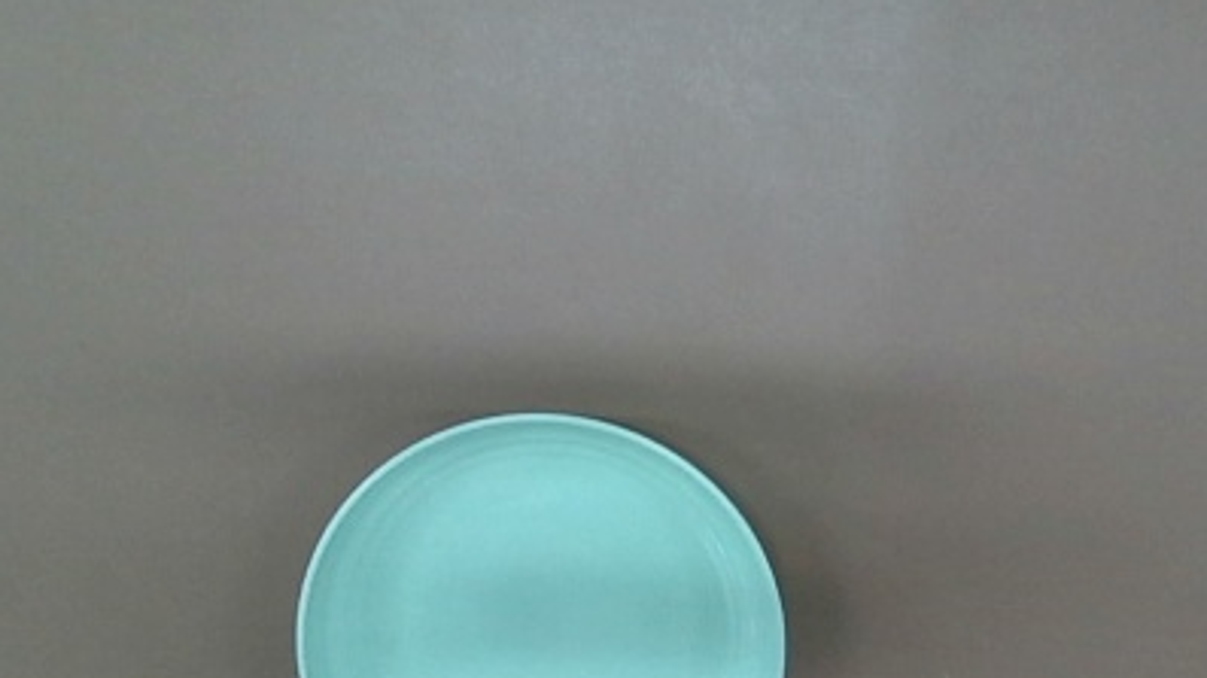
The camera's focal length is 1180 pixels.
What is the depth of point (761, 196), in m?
0.470
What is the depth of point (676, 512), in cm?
48.6
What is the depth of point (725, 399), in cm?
48.6
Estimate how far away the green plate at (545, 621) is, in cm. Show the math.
Real size ~ 19.7 cm
Edges: (299, 643), (782, 643)
Size in the image = 782 - 299 = 483 px
Depth = focal length * real size / size in the image = 1180 * 19.7 / 483 = 48.1 cm
